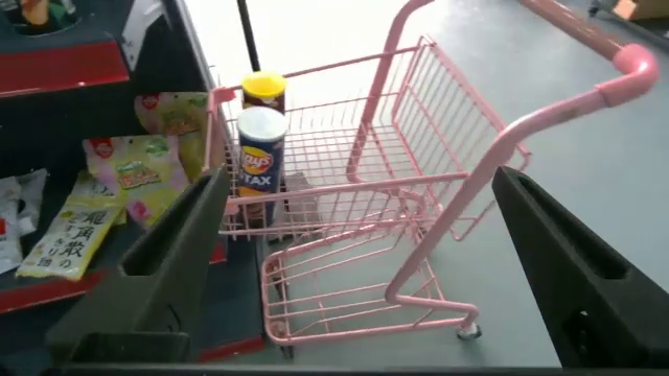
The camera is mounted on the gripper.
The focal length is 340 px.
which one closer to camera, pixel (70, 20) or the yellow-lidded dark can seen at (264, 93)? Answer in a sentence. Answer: Pixel (70, 20) is closest.
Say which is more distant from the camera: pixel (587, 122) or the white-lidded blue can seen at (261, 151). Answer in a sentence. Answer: Pixel (587, 122), it's more distant.
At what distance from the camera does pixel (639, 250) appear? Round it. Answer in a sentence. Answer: Its depth is about 134 cm.
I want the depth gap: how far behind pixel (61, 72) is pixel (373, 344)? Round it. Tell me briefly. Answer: 75 cm, approximately.
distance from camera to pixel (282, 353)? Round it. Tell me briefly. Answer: Roughly 101 cm from the viewpoint.
